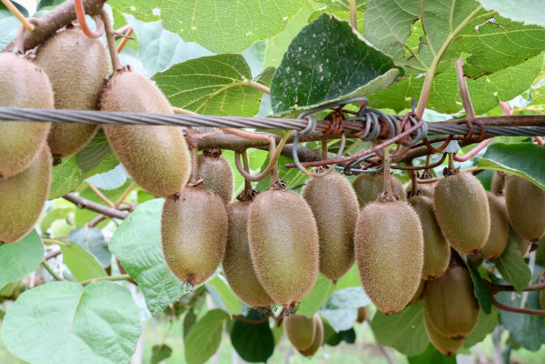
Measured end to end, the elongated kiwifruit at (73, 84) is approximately 7 cm.
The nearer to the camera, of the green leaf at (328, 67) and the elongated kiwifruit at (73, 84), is the elongated kiwifruit.
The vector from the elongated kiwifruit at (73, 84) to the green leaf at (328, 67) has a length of 16 cm.
